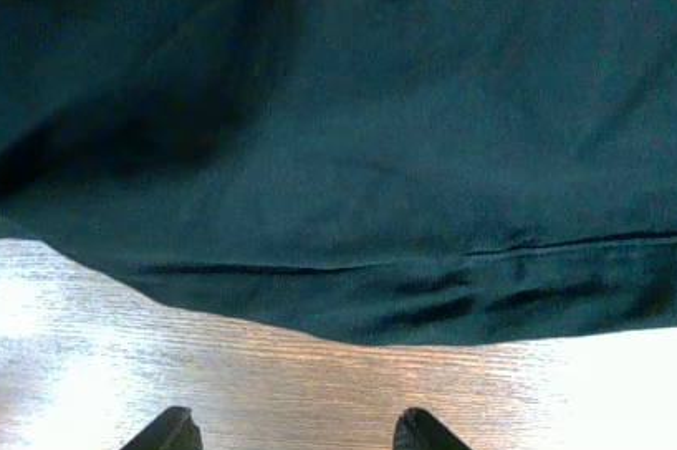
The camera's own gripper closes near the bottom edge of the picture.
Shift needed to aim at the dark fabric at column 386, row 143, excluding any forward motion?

Right 1.3 in, up 0.9 in.

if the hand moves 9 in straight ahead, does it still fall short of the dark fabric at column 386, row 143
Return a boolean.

False

